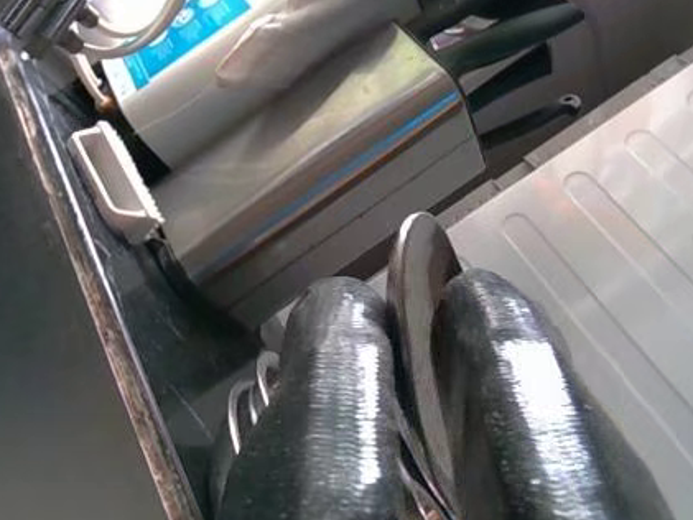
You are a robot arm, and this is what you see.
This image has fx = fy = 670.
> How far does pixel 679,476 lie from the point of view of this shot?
I'd say 22 inches.
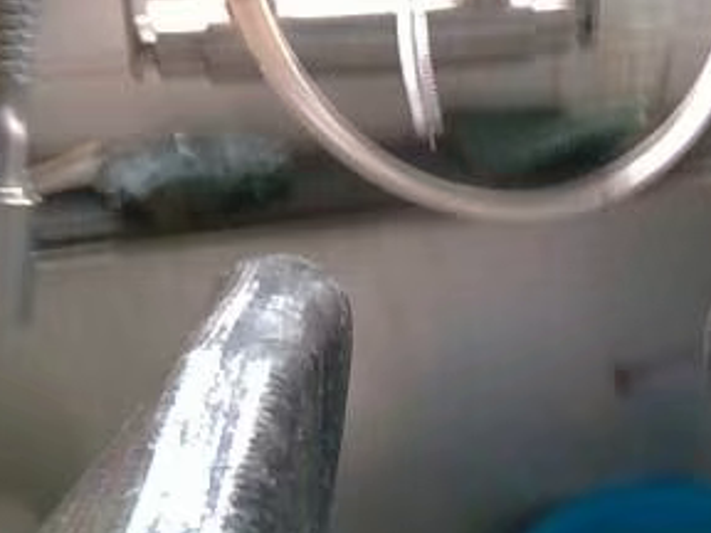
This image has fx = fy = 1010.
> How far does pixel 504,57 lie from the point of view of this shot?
I'd say 16 inches.
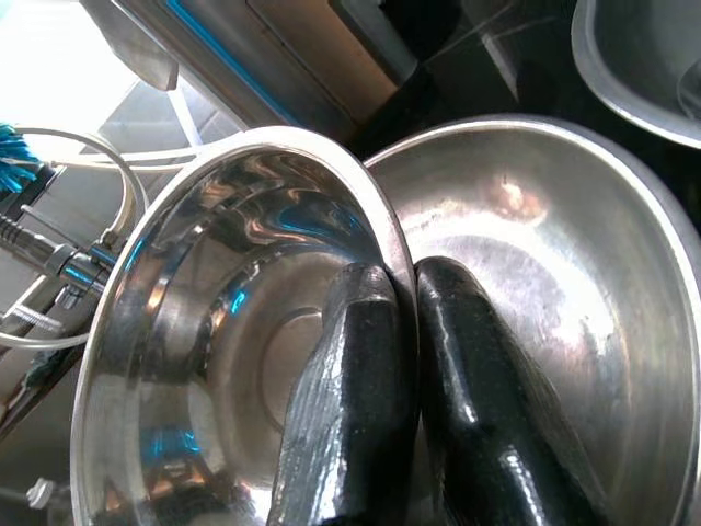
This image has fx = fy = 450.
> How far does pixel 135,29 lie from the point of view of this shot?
I'd say 11 inches.
